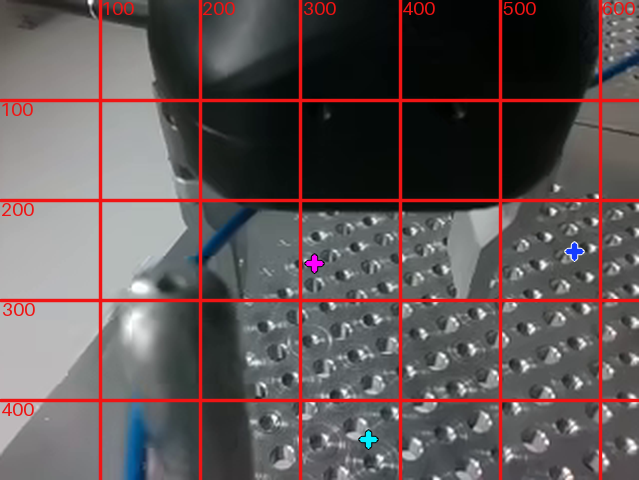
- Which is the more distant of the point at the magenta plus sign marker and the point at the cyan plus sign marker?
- the point at the magenta plus sign marker
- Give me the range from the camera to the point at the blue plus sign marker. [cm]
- about 28.8cm
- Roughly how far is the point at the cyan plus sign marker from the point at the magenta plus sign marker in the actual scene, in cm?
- about 9.0cm
